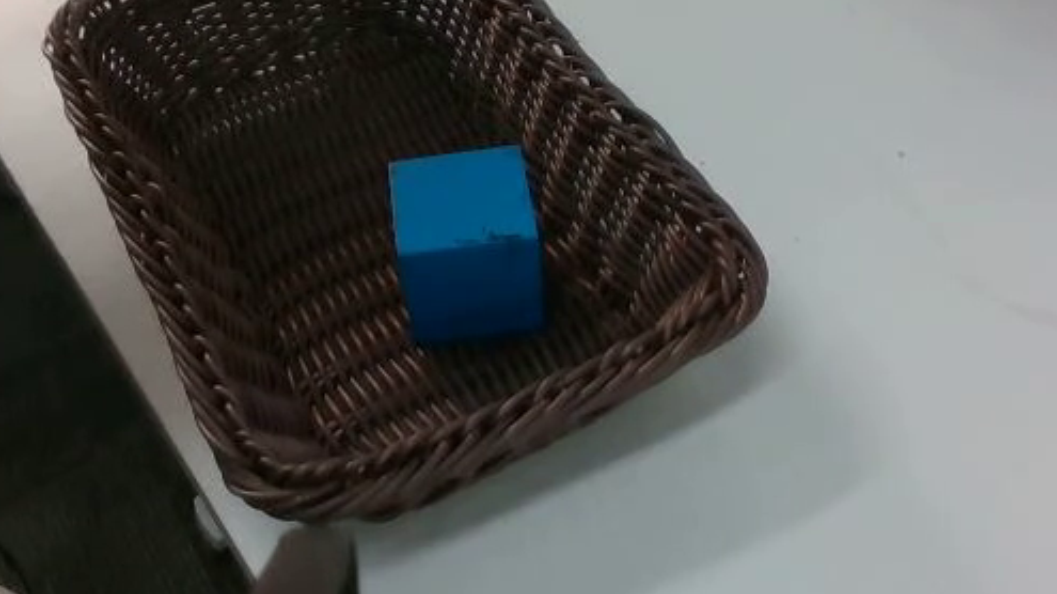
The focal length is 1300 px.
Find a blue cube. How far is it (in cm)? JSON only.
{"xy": [468, 246], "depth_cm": 44.8}
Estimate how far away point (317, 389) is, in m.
0.478
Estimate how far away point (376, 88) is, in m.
0.590
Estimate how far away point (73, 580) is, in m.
1.332
